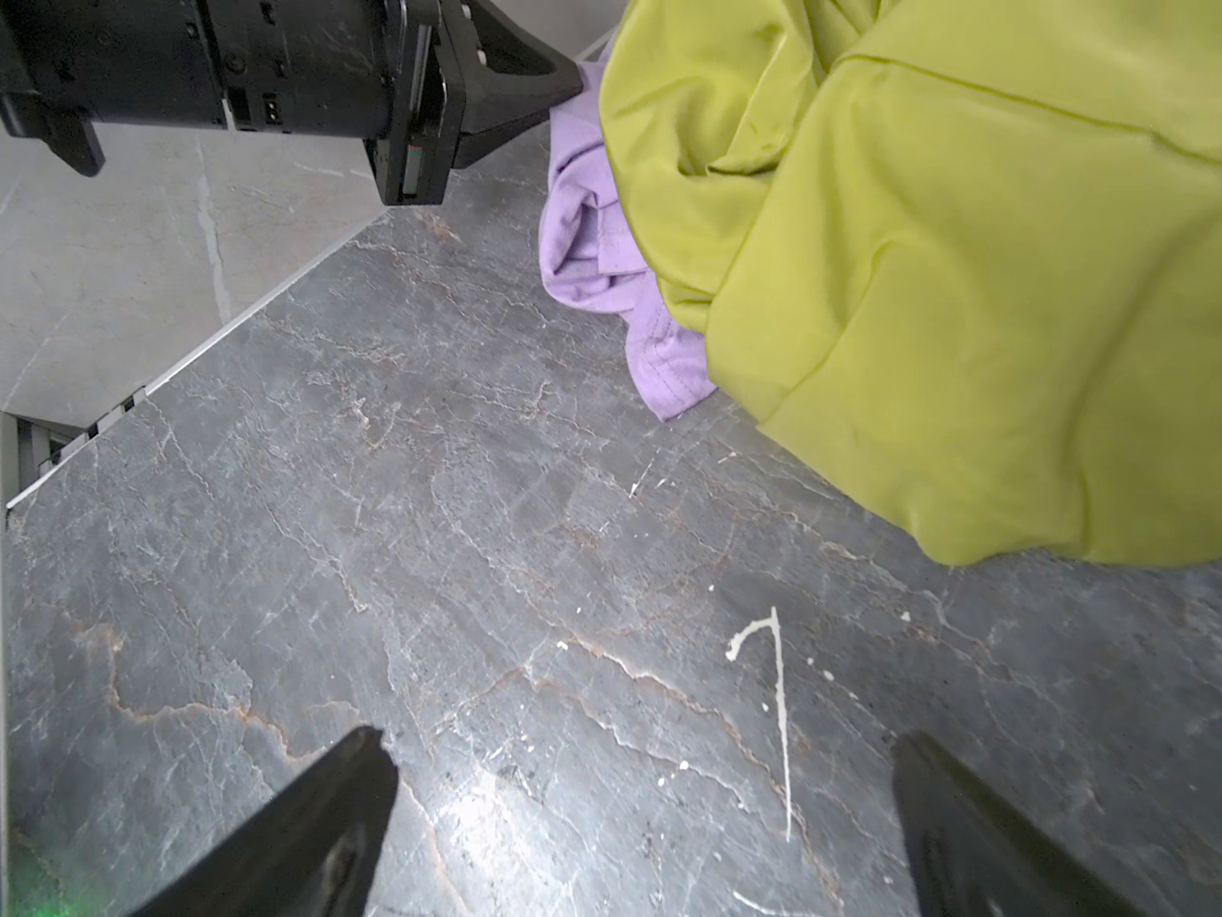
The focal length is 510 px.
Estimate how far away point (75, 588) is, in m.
0.289
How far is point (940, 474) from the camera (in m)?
0.148
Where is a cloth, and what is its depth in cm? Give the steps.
Location: (598, 254)
Endpoints: (559, 106), (656, 415)
Apparent size = √((656 - 559)² + (415 - 106)²) = 324 px
True size ≈ 15.7 cm
Depth = focal length · true size / apparent size = 510 · 15.7 / 324 = 24.7 cm
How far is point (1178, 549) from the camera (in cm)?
15.3
